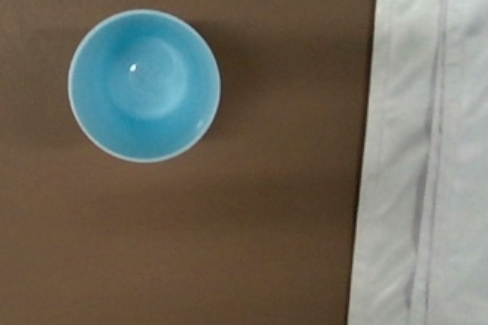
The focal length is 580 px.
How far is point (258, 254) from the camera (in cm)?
39.9
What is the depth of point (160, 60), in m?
0.360
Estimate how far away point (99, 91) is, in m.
0.349
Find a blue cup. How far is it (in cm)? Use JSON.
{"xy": [145, 85], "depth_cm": 36.6}
